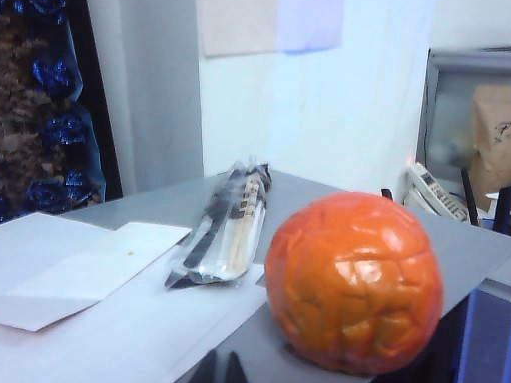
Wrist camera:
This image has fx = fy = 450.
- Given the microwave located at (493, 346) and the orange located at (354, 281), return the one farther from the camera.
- the microwave
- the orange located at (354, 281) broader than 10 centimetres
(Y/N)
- N
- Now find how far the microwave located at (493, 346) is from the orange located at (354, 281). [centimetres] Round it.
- 17 centimetres
